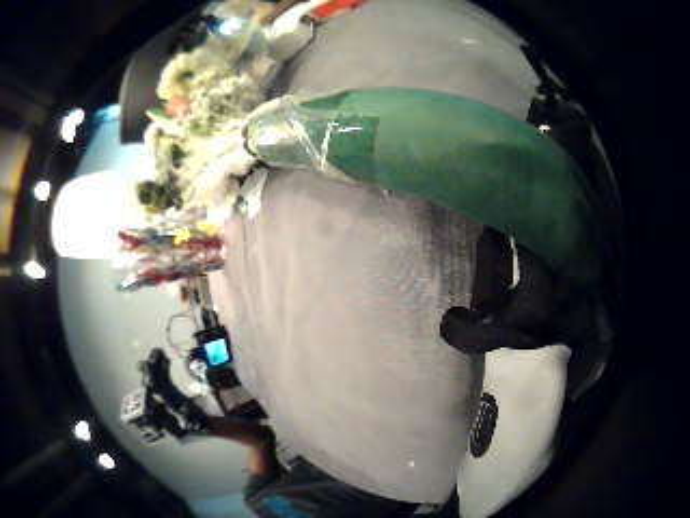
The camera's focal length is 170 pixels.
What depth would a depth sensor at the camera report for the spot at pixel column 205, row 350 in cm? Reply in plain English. The camera sees the spot at pixel column 205, row 350 at a depth of 33.3 centimeters.
